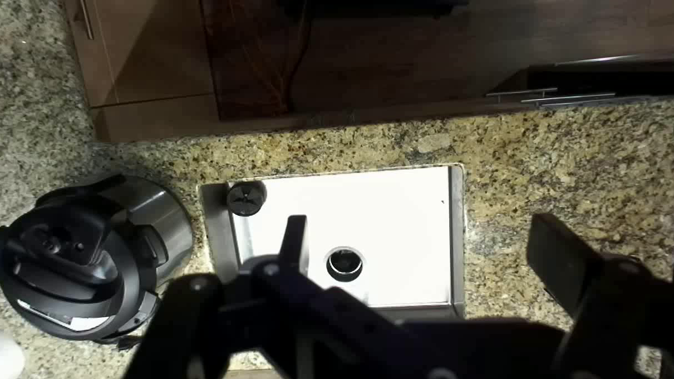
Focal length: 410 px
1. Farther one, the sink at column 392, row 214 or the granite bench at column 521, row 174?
the sink
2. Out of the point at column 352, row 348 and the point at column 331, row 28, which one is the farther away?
the point at column 331, row 28
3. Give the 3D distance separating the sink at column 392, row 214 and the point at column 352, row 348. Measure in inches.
around 35.4 inches
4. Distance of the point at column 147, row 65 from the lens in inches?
around 42.3 inches
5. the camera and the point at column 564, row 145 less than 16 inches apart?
no
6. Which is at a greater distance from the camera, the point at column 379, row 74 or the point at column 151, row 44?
the point at column 379, row 74
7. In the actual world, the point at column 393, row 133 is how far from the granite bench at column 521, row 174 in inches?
around 9.9 inches
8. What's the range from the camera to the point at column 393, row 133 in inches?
around 29.7 inches
